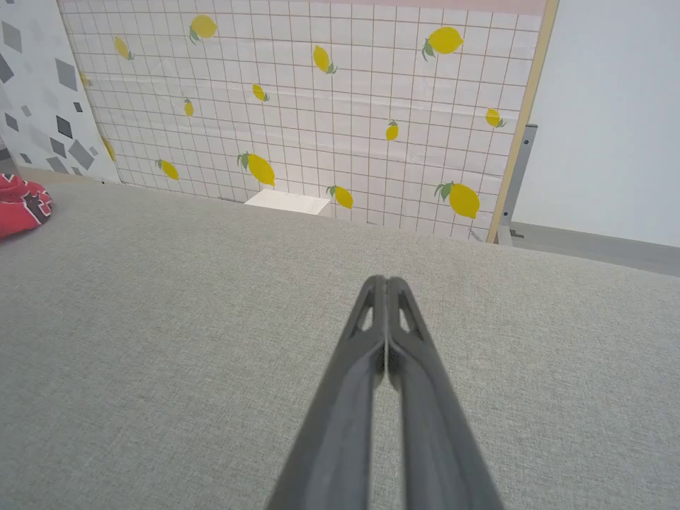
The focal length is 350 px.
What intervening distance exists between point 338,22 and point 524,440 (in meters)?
0.853

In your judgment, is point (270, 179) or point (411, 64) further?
point (270, 179)

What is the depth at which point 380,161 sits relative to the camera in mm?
907

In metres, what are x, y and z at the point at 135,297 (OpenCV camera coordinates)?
(-0.183, 0.038, 0.331)

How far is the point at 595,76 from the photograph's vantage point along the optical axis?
778 mm

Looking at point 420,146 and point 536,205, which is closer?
point 420,146

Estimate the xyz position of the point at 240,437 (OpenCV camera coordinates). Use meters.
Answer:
(-0.062, 0.115, 0.225)

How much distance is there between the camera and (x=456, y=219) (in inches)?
36.11

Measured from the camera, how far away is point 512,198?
0.948 meters

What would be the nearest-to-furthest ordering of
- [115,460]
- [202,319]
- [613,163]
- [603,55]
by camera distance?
[115,460]
[202,319]
[603,55]
[613,163]

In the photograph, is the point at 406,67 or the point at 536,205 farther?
the point at 536,205

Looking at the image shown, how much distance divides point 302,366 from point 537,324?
0.207 metres

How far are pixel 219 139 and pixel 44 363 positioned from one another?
0.881 metres

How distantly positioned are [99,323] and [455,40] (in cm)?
78.3

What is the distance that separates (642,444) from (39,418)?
401mm

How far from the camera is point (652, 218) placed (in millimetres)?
898

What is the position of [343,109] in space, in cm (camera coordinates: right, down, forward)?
(1.0, -36.2, 86.8)

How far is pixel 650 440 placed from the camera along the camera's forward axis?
0.211m

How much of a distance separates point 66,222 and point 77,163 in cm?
107.3

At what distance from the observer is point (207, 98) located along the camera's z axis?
0.984 m

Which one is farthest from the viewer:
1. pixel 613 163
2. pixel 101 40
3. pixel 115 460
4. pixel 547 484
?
pixel 101 40

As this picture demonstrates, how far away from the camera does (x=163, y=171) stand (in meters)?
1.184

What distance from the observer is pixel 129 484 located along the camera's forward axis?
0.682 ft
